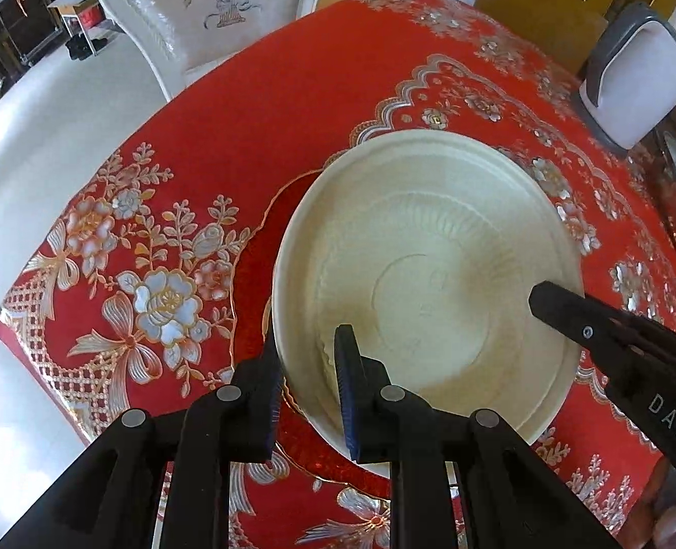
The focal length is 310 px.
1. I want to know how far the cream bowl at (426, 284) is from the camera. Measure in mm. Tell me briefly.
Maybe 153 mm.
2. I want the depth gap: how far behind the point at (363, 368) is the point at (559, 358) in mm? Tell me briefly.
Close to 29 mm.
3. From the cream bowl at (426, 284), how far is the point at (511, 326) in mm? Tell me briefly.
roughly 54 mm
